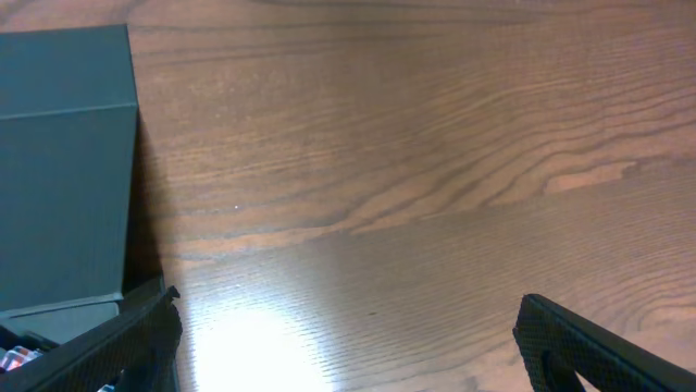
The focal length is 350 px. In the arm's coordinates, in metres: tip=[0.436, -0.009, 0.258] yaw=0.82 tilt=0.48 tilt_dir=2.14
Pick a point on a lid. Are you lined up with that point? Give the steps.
Lid: pixel (65, 163)
Where the gripper would land: (310, 238)
Error right in the picture ≈ -0.219 m
Error up in the picture ≈ 0.068 m
Picture right, in the arm's axes = (cos(yaw), sin(yaw)) = (cos(0.82), sin(0.82)) = (0.682, 0.731)
Picture up, in the arm's axes = (-sin(yaw), cos(yaw)) = (-0.731, 0.682)
Move = error right · picture right + error up · picture up = -0.219 · (0.682, 0.731) + 0.068 · (-0.731, 0.682) = (-0.199, -0.114) m
Goal = tip + move = (0.436, -0.009) + (-0.199, -0.114) = (0.237, -0.123) m
Length of the move = √((-0.199)² + (-0.114)²) = 0.229 m
Lined up (within 0.02 m)? 0.229 ≥ 0.02, so no
